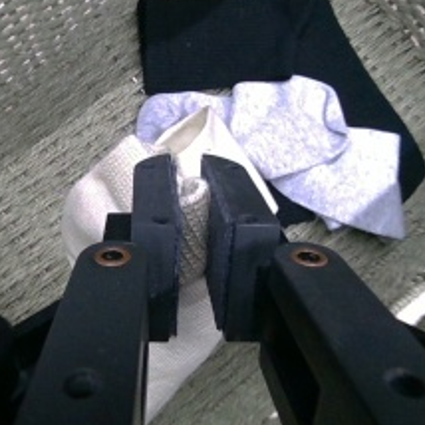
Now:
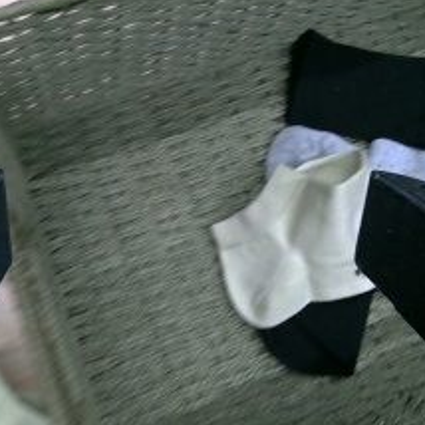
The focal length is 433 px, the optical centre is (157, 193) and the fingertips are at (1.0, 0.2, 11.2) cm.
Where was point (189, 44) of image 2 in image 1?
[19, 52]
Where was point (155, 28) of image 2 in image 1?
out of view
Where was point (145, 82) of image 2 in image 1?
out of view
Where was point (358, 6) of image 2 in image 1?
out of view
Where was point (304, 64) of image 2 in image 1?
[147, 32]
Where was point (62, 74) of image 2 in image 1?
out of view
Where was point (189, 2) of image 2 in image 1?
out of view
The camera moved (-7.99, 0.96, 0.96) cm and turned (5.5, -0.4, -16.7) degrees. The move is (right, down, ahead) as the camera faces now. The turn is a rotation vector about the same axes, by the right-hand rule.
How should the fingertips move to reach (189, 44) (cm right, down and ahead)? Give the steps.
Same point in image 1: (19, 52)
Lens distortion: small
With the camera's turn undone = (19, 52) rotated by (-5.5, 0.4, 16.7) degrees = (65, 65)
Shift in x = 65 - 189 = -124 px
Pixels from centre = 65 - 157 = -92 px
Depth = (focal length * move right - pixels from centre * move ahead) / shift = (433 * (-7.99) - (-92) * 0.96) / (-124) = (-3459.67 - (-88.32)) / (-124) = -3371.35 / (-124) = 27.2 cm
Right of the camera = (x - centre x) * depth / focal length = (189 - 157) * 27.2 / 433 = 2.0 cm
Down from the camera = (y - centre y) * depth / focal length = (44 - 193) * 27.2 / 433 = -9.4 cm
From the fingertips = (right, down, depth) - fingertips = (2.0, -9.4, 27.2) - (1.0, 0.2, 11.2) = (1.0, -9.6, 16.0) cm
Between the fingers? no
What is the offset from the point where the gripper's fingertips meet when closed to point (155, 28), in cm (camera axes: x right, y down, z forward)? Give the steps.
Same point in image 1: out of view, so can't triangulate
Depth by eye ~ 23.9 cm
Right of the camera = (x - centre x) * depth / focal length = (155 - 157) * 23.9 / 433 = -0.1 cm
Down from the camera = (y - centre y) * depth / focal length = (28 - 193) * 23.9 / 433 = -9.1 cm
From the fingertips = (right, down, depth) - fingertips = (-0.1, -9.1, 23.9) - (1.0, 0.2, 11.2) = (-1.1, -9.3, 12.7) cm
Between the fingers? no
